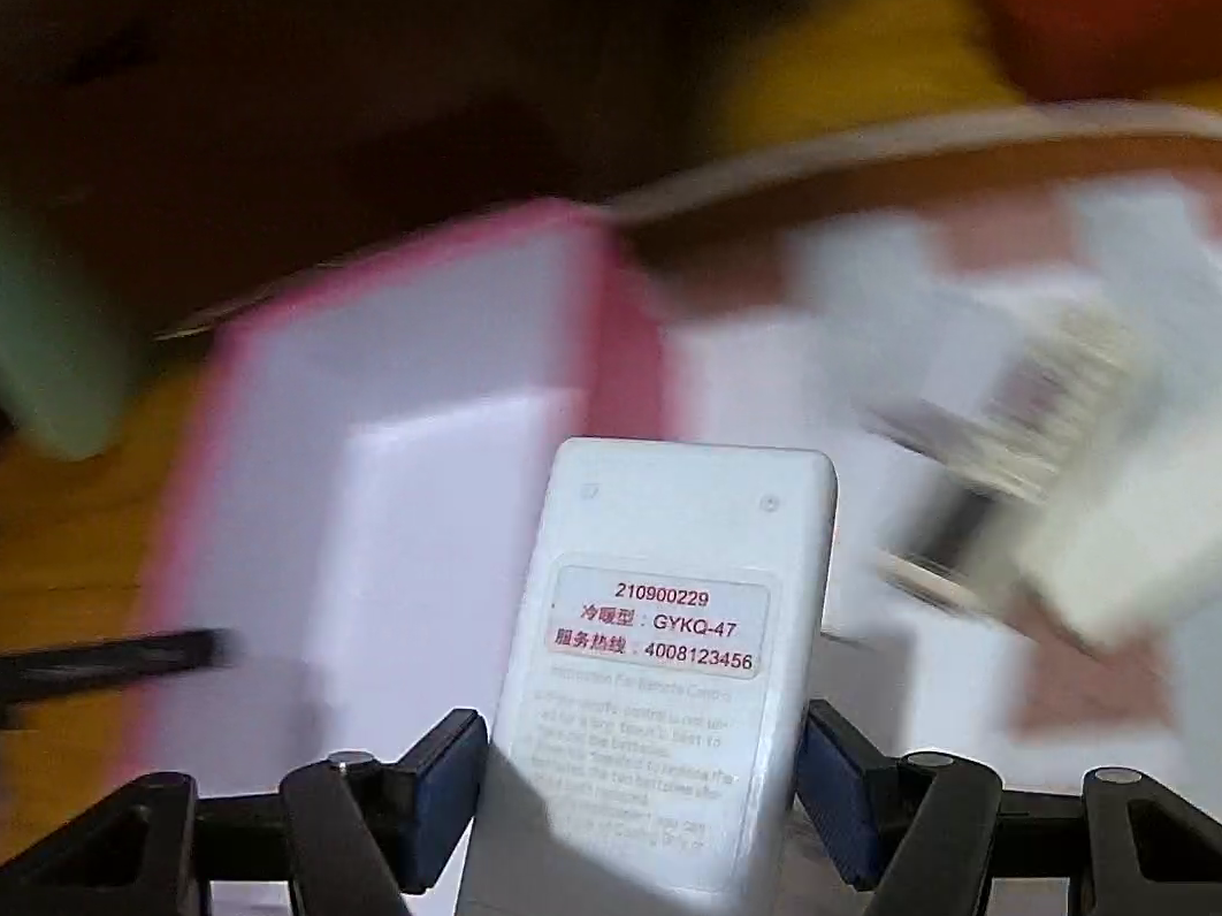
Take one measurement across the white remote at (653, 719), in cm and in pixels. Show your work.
Actual span ~ 4.7 cm
Opposite edges: (501, 694), (798, 743)
Span in the image = sqrt((798 - 501)**2 + (743 - 694)**2) = 301 px
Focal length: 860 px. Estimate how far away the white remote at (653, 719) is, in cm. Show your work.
Distance from the camera = focal length * actual span / span in the image = 860 * 4.7 / 301 = 13.4 cm
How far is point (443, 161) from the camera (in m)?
0.366
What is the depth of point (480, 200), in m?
0.387
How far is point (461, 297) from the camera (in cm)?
36.8
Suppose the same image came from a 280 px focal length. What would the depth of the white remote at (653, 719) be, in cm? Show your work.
Distance from the camera = focal length * actual span / span in the image = 280 * 4.7 / 301 = 4.4 cm
